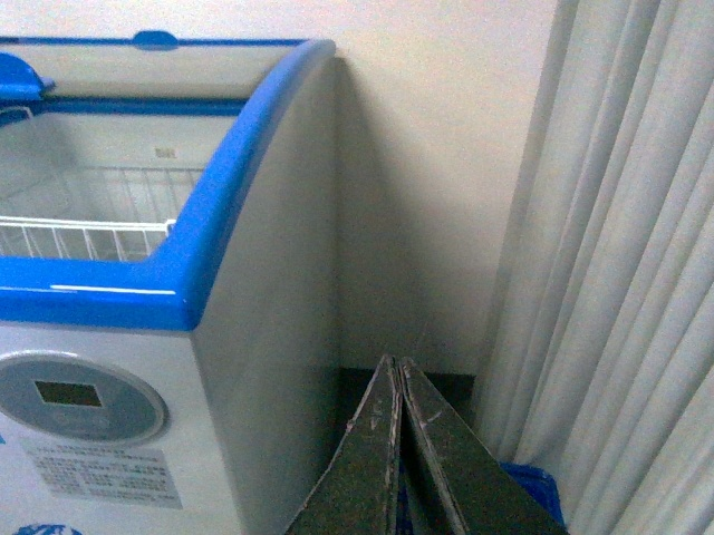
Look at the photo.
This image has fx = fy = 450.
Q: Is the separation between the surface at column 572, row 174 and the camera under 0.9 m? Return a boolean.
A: true
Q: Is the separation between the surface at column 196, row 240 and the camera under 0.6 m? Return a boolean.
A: true
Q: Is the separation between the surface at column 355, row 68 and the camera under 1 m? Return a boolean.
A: true
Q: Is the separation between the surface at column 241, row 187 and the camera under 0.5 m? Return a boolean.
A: true
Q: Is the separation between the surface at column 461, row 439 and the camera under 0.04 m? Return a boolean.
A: false
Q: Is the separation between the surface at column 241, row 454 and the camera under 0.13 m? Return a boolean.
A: false
